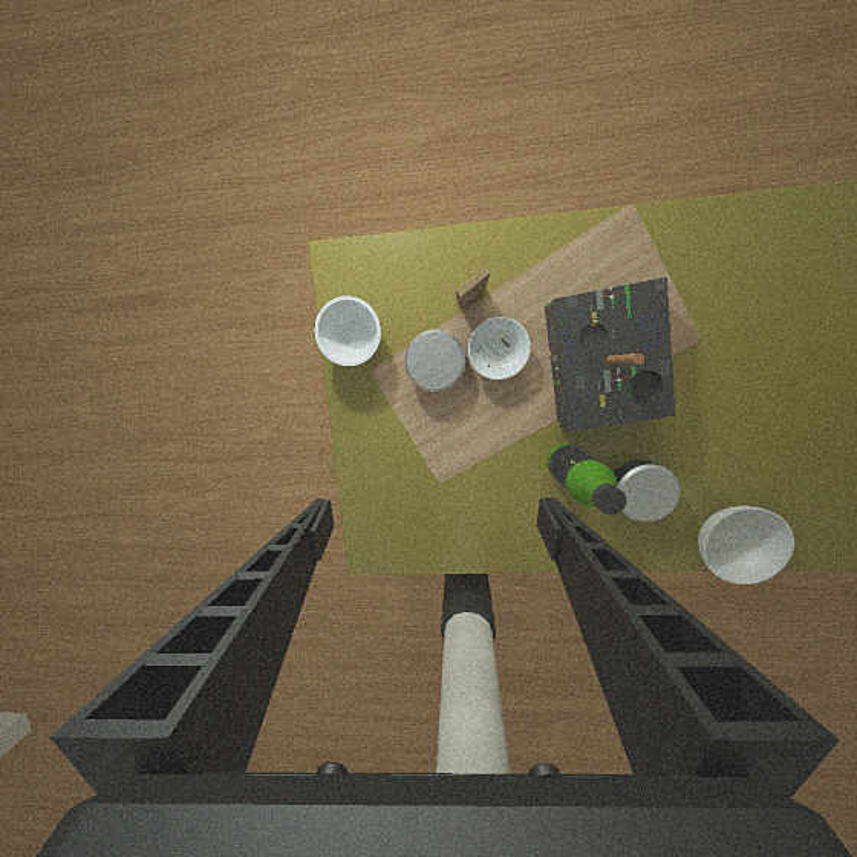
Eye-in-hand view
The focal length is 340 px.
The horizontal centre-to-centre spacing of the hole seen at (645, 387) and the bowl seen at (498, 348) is 0.19 m.
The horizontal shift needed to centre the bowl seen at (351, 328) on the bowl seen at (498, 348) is 0.21 m.
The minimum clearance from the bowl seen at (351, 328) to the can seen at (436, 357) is 0.04 m.
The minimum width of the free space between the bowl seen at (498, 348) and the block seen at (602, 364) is 0.03 m.
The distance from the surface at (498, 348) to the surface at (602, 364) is 0.14 m.
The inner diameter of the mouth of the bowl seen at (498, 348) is 0.08 m.
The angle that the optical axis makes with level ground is 79°.
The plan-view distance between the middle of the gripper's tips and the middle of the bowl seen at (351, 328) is 0.18 m.
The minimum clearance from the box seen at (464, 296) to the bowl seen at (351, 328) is 0.11 m.
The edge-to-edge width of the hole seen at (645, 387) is 0.04 m.
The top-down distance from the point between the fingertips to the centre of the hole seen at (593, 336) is 0.21 m.
